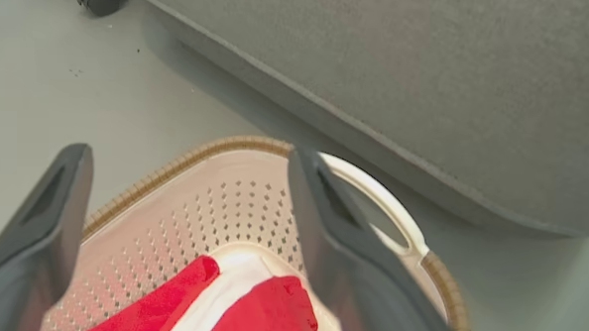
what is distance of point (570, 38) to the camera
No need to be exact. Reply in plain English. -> From the lens, point (570, 38) is about 13 inches away.
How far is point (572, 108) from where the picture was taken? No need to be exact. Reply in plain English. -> Point (572, 108) sits 13 inches from the camera.
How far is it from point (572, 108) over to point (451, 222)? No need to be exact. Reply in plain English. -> The distance from point (572, 108) to point (451, 222) is 9 inches.
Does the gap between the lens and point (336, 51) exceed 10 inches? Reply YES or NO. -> YES
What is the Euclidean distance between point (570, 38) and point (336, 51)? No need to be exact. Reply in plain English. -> The distance of point (570, 38) from point (336, 51) is about 6 inches.
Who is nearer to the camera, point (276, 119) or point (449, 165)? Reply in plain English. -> Weighing point (276, 119) against point (449, 165) for camera distance, the nearer is point (449, 165).
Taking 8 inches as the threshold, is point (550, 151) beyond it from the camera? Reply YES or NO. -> YES
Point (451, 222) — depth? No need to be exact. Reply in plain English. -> From the lens, point (451, 222) is about 22 inches away.
